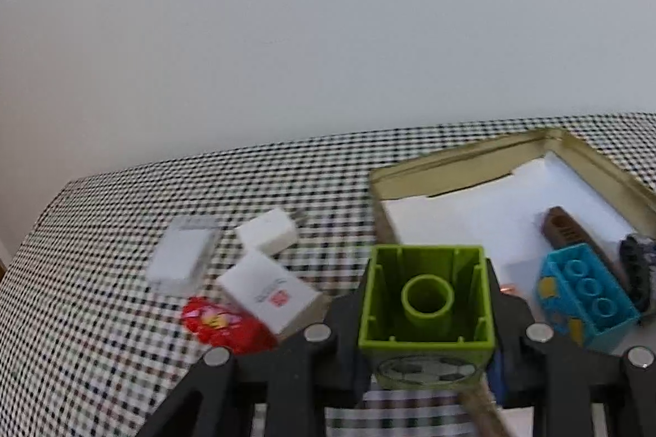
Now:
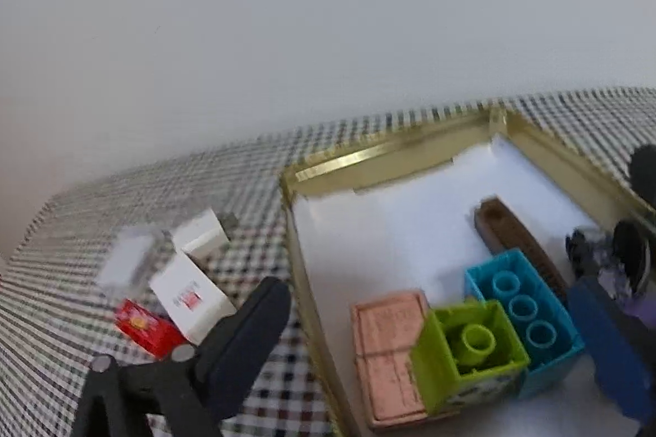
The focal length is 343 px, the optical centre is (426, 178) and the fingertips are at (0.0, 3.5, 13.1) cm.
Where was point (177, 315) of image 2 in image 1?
[263, 313]
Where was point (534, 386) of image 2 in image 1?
[600, 344]
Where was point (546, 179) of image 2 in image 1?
[595, 193]
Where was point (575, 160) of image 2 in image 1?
[624, 178]
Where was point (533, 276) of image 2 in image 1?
[598, 265]
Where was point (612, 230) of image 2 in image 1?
out of view
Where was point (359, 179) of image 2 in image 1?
[431, 186]
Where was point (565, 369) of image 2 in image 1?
[623, 332]
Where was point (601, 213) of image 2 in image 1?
[644, 225]
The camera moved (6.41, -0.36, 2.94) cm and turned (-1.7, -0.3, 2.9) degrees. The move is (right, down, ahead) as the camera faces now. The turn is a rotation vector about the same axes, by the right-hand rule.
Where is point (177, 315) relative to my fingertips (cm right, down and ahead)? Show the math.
In image 1: (263, 313)
Lens distortion: too large to triangulate
Depth by eye ≈ 16.9 cm
Right of the camera ≈ -16.5 cm
Down from the camera ≈ 9.1 cm
From the fingertips = (right, down, depth) − fingertips = (-16.5, 9.1, 16.9) − (0.0, 3.5, 13.1) = (-16.5, 5.6, 3.8) cm
Between the fingers? no
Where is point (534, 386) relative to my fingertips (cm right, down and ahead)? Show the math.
In image 1: (600, 344)
Lens distortion: too large to triangulate
Depth by eye ≈ 13.2 cm
Right of the camera ≈ 5.0 cm
Down from the camera ≈ 9.7 cm
From the fingertips = (right, down, depth) − fingertips = (5.0, 9.7, 13.2) − (0.0, 3.5, 13.1) = (5.0, 6.2, 0.1) cm
Between the fingers? no
